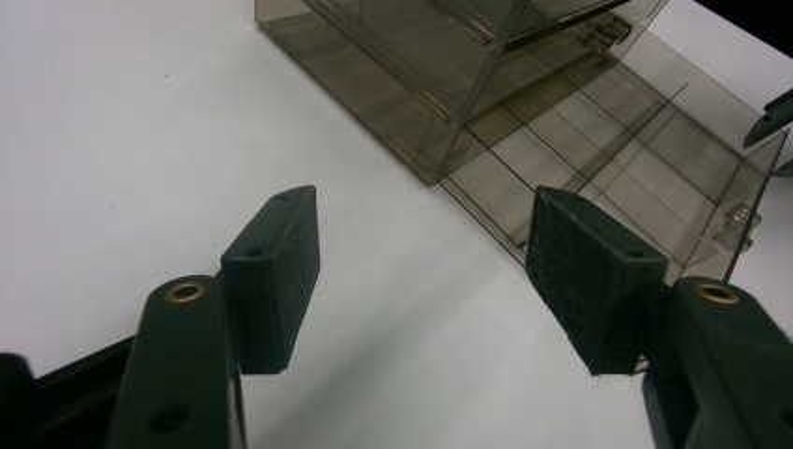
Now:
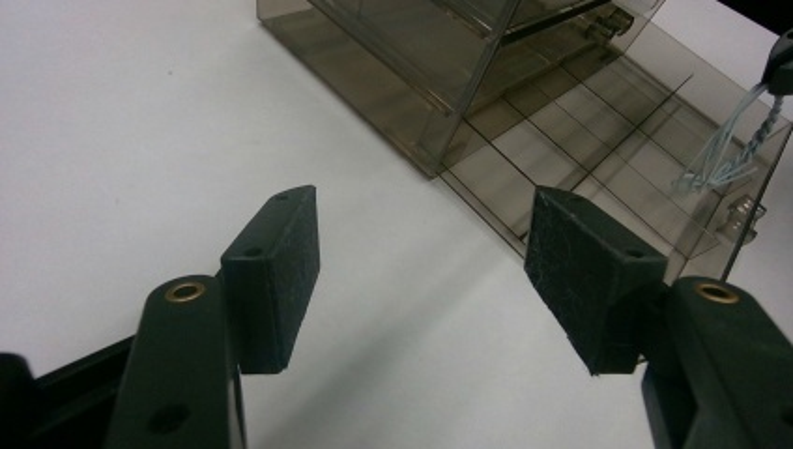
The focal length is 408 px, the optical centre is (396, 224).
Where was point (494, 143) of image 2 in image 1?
[493, 149]
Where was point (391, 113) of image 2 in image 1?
[391, 118]
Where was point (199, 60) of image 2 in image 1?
[195, 63]
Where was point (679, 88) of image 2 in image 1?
[675, 96]
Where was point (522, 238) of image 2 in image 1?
[521, 246]
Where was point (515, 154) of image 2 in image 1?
[514, 160]
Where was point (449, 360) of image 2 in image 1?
[449, 369]
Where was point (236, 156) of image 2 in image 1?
[233, 160]
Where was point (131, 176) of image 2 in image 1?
[126, 180]
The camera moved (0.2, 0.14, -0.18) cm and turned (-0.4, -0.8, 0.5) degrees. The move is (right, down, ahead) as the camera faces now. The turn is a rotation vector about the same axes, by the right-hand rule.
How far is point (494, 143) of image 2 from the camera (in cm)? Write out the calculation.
In image 1: (493, 149)
Lens distortion: small
With the camera's turn undone = (493, 149) rotated by (0.4, 0.8, -0.5) degrees = (498, 145)
Shift in x = 498 − 494 = 4 px, too small to triangulate
Depth by eye ≈ 21.6 cm
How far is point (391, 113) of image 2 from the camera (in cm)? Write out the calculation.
In image 1: (391, 118)
Lens distortion: small
With the camera's turn undone = (391, 118) rotated by (0.4, 0.8, -0.5) degrees = (396, 115)
Shift in x = 396 − 391 = 5 px, too small to triangulate
Depth by eye ≈ 18.2 cm
